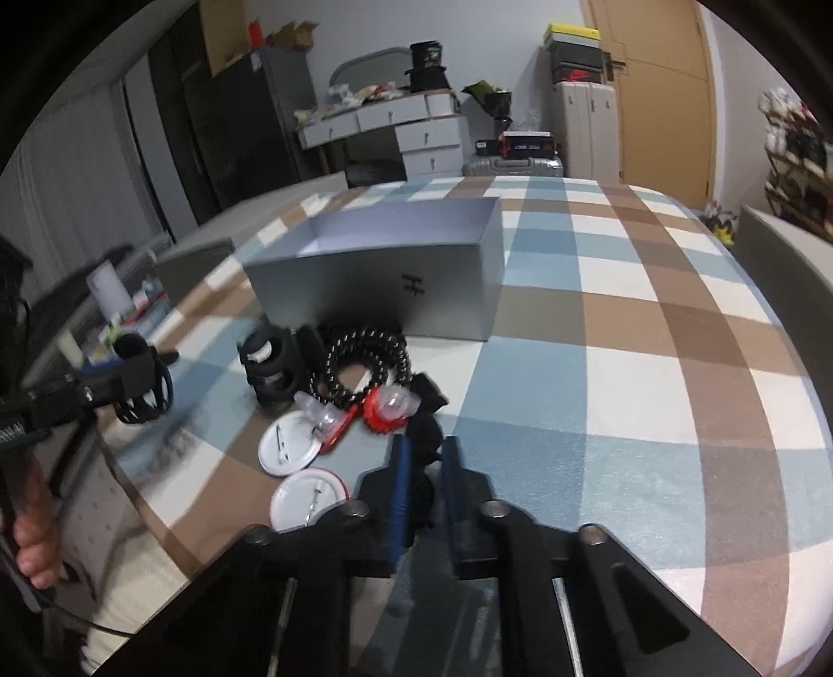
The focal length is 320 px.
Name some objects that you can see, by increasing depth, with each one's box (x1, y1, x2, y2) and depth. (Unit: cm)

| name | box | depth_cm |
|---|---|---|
| black plastic part | [406, 409, 443, 469] | 13.1 |
| round white badge | [270, 468, 348, 532] | 13.7 |
| black plastic part | [409, 372, 449, 413] | 15.4 |
| round white badge | [258, 410, 322, 477] | 15.8 |
| gray open box | [244, 198, 504, 340] | 16.9 |
| black plastic part | [238, 323, 309, 407] | 17.1 |
| black plastic part | [295, 325, 326, 374] | 17.7 |
| black coiled cord | [311, 329, 411, 409] | 19.1 |
| silver suitcase | [463, 157, 563, 177] | 124.6 |

